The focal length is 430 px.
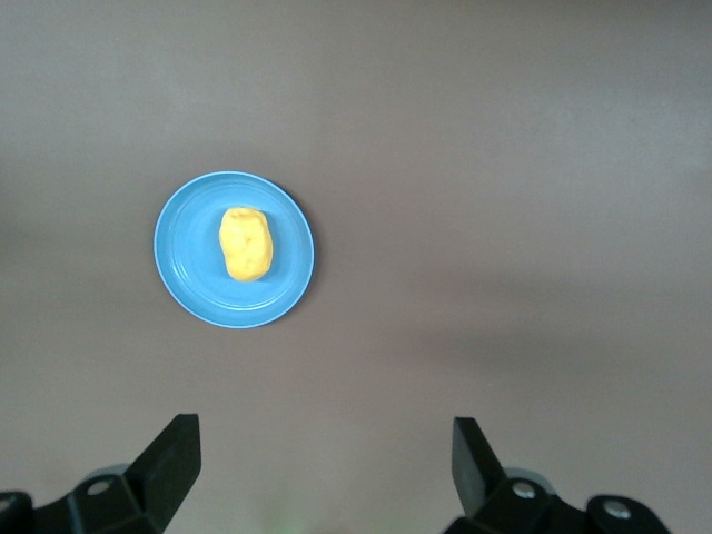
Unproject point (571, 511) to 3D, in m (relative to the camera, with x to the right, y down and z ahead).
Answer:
(0.052, 0.060, 0.105)

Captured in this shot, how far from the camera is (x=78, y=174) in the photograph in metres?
0.533

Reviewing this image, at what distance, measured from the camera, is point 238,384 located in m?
0.598

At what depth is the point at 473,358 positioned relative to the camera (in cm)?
58.9

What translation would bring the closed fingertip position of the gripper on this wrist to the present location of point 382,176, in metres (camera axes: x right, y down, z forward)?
(0.040, -0.175, 0.372)

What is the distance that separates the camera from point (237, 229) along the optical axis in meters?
0.498

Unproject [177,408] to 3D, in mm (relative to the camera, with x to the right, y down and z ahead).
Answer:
(-257, 199, 606)

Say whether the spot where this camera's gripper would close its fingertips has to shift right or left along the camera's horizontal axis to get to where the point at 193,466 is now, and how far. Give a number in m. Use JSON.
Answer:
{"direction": "left", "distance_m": 0.045}

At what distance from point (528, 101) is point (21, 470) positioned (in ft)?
2.838

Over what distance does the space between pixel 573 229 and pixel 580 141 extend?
10.9 cm

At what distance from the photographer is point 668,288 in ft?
1.858

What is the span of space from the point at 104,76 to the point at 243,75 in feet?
0.544

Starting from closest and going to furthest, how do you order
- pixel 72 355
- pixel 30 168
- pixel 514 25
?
1. pixel 514 25
2. pixel 30 168
3. pixel 72 355

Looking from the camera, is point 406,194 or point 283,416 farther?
point 283,416

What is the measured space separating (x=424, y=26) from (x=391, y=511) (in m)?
0.666

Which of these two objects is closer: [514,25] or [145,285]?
[514,25]

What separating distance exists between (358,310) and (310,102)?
268 millimetres

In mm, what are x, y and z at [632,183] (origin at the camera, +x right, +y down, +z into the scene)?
(344, -108, 537)

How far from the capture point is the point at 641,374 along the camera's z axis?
592 mm

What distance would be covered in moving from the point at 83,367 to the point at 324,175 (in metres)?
0.426

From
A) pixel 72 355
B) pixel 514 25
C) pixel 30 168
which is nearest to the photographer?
pixel 514 25

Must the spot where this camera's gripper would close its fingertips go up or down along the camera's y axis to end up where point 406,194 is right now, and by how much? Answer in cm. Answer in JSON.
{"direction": "up", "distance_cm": 15.3}

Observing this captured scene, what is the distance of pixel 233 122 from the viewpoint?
521 millimetres

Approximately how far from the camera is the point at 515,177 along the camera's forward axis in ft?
1.760

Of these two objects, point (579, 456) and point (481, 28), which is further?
point (579, 456)

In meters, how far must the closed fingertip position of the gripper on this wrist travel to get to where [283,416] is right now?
0.480

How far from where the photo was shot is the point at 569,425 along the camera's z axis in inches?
24.00
